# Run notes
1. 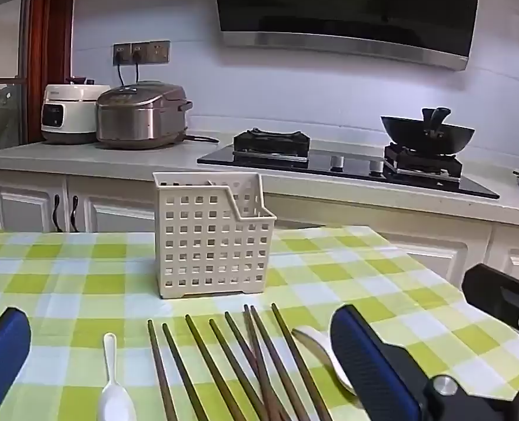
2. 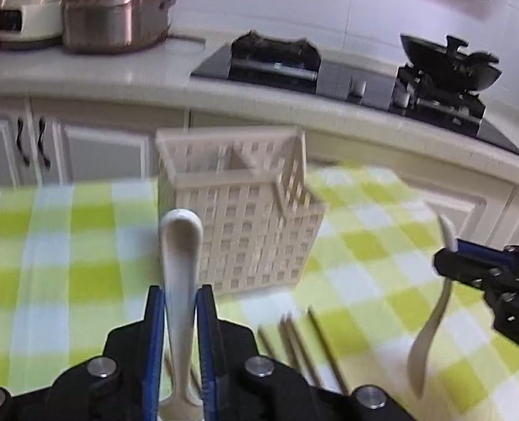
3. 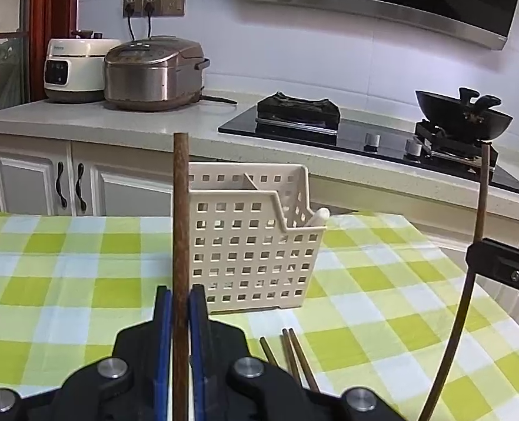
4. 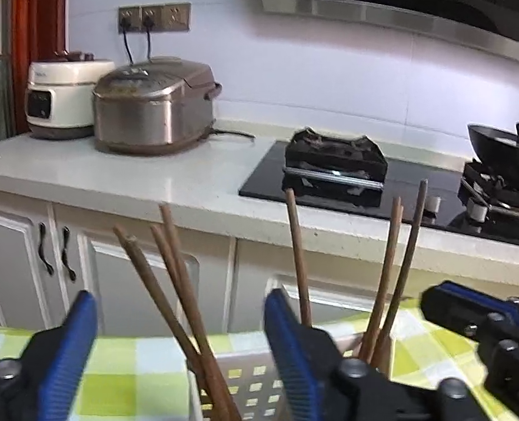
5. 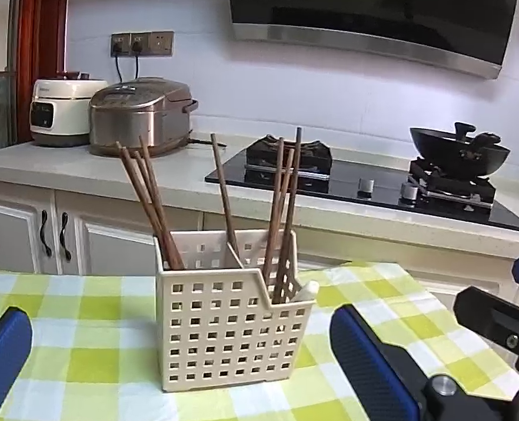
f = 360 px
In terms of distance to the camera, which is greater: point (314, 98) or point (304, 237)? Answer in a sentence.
I think point (314, 98).

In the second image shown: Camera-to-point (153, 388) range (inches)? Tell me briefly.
Estimated at 2.8 in.

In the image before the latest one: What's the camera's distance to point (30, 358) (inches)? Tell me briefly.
Roughly 3.0 in.

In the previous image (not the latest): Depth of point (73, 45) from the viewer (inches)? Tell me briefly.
42.5 in.

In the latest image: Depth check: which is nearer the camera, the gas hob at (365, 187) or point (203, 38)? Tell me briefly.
Looks like the gas hob at (365, 187).

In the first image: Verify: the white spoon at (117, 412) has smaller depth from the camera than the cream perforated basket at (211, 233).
yes

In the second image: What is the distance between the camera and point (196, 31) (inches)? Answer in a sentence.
It's 42.8 in away.

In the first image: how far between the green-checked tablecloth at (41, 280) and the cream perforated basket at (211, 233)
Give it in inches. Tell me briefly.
~9.9 in

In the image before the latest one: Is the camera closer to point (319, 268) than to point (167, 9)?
yes

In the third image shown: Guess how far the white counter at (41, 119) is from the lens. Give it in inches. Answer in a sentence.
That's 31.9 in.

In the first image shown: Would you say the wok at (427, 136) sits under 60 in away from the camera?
yes

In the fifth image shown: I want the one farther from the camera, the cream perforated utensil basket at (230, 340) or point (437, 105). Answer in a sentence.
The more distant is point (437, 105).

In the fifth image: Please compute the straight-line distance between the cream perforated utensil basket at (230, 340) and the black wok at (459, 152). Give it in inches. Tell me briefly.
28.8 in

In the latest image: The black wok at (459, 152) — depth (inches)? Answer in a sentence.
The camera is 30.5 in from the black wok at (459, 152).

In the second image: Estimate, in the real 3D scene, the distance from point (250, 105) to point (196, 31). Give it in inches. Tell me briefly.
25.0 in or so.

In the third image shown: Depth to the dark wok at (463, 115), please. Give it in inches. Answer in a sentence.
It's roughly 30.9 in from the lens.

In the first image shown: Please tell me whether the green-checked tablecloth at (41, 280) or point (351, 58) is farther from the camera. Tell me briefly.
Probably point (351, 58).

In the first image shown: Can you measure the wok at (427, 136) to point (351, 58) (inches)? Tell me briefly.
Somewhere around 19.7 in.

